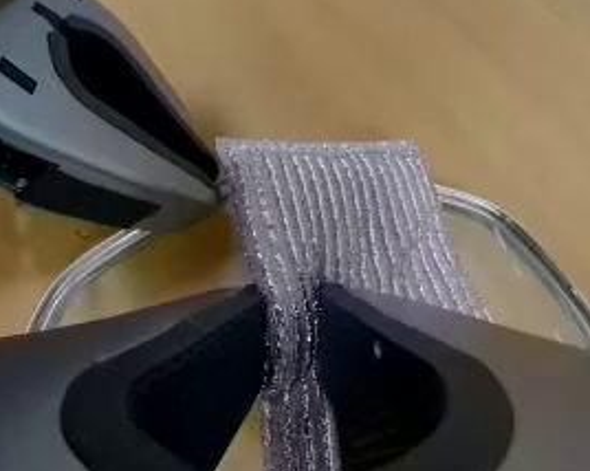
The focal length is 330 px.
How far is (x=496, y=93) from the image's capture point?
0.186 meters

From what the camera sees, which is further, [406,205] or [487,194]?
[487,194]

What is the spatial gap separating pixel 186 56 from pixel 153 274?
139 millimetres

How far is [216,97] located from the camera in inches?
7.14

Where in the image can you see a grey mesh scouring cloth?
(333,205)

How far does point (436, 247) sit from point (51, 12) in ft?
0.518

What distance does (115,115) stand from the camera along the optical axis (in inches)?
3.53

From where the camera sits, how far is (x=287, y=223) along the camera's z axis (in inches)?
4.58

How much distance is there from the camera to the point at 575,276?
0.521ft

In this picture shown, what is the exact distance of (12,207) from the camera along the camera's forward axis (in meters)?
0.164

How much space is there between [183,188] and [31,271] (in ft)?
0.386

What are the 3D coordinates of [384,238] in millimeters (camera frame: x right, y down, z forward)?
(33, 2, 124)

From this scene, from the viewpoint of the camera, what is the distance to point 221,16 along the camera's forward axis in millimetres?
199

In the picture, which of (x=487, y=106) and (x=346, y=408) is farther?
(x=487, y=106)

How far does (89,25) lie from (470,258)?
0.636 feet

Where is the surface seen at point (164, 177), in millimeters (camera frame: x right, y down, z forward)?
(-43, -17, 103)

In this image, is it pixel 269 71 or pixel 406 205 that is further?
pixel 269 71

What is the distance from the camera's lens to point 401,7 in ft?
0.668
